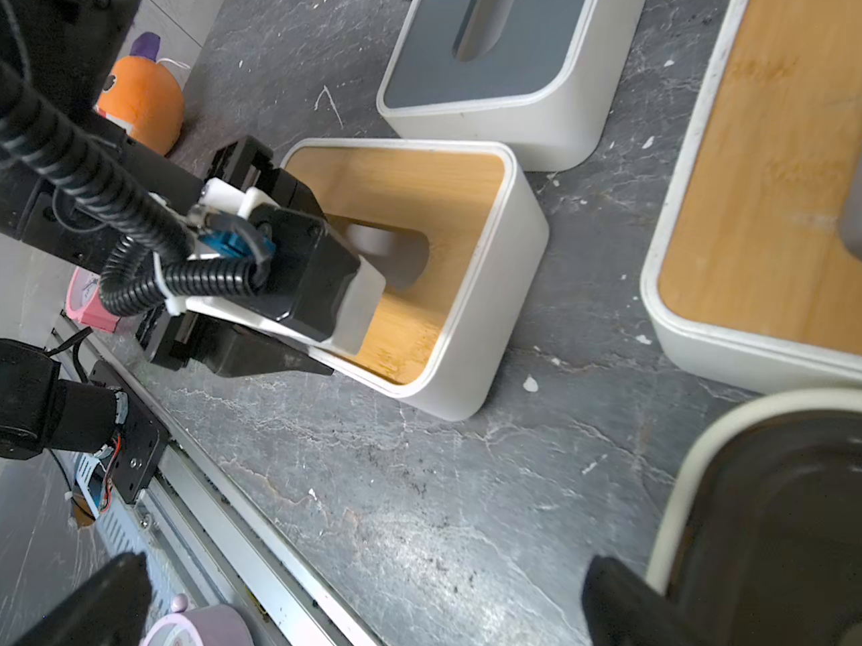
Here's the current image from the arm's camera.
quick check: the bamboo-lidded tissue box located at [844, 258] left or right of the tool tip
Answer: right
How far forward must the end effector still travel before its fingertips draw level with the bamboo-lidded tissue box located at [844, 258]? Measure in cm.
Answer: roughly 6.8 centimeters
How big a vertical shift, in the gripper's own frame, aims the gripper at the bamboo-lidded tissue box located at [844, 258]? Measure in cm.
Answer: up: 4.3 centimeters
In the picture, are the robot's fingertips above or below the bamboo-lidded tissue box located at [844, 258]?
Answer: below
